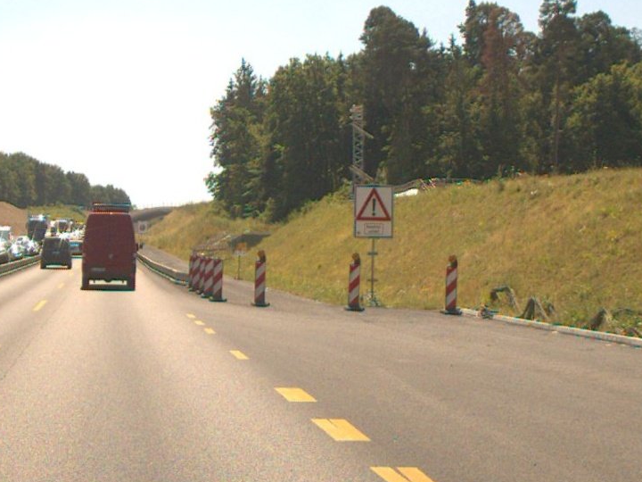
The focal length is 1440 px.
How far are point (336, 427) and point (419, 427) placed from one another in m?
0.75

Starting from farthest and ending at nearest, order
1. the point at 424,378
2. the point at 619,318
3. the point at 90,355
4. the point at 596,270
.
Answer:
1. the point at 596,270
2. the point at 619,318
3. the point at 90,355
4. the point at 424,378

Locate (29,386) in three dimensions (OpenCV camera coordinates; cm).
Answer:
(-323, 155, 1575)

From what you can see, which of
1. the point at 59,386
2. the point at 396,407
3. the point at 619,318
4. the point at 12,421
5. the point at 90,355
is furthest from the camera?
the point at 619,318

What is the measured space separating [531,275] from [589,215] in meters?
3.00

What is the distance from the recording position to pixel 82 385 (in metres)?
15.9

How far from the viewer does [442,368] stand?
64.1ft

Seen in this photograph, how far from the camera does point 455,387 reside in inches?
663

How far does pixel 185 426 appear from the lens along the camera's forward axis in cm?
1253

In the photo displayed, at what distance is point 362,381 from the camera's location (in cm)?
1731

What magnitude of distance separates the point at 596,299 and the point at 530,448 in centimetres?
2145

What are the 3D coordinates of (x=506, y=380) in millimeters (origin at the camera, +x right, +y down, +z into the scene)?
(2239, 1625, 18035)

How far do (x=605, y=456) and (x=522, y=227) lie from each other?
35.4 m

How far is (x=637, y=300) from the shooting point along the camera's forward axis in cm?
3147

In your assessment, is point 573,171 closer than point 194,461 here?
No

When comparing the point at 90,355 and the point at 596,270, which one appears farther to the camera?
the point at 596,270

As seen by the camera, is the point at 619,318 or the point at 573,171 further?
the point at 573,171

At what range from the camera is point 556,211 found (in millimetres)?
45382

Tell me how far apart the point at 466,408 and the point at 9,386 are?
4.96m

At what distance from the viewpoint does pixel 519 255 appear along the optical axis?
43009 millimetres

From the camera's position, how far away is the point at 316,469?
408 inches

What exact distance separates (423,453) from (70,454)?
8.85 ft

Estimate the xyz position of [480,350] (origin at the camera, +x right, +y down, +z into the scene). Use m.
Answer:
(2.53, 1.67, 23.64)
